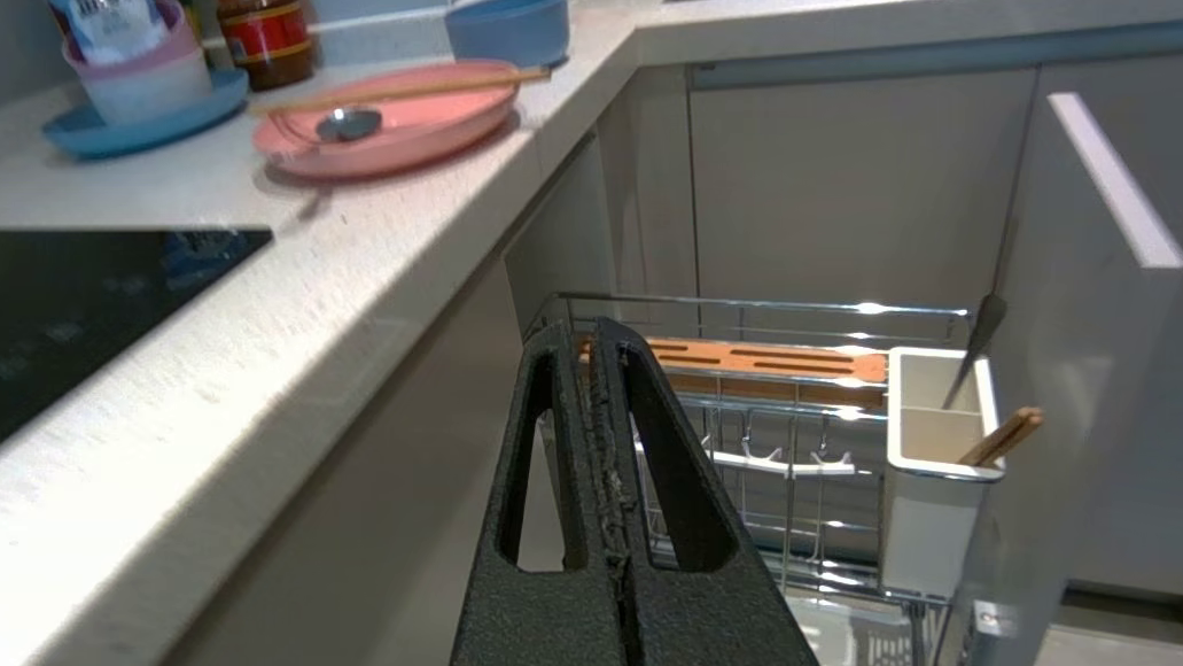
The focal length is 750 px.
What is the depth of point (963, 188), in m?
0.739
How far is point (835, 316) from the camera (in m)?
0.869
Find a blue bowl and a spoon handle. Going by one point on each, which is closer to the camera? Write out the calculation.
Blue bowl: at (510, 28), depth ≈ 61.2 cm
Spoon handle: at (459, 85), depth ≈ 52.8 cm
Comparison: 52.8 < 61.2
Closer: spoon handle
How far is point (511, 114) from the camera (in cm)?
55.2
